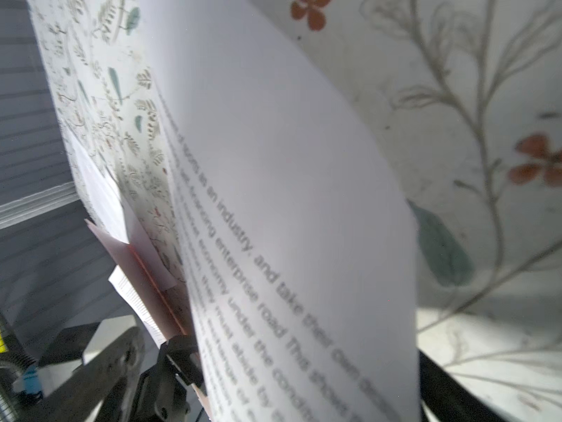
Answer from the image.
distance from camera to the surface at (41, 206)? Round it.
It's roughly 70 centimeters from the lens.
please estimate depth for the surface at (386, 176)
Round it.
9 centimeters from the camera.
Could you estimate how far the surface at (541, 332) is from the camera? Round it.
Approximately 8 centimeters.
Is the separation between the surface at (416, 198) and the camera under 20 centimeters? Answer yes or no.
Yes
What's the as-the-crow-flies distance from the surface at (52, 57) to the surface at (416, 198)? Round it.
Straight line: 47 centimeters.
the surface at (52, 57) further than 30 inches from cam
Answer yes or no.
No
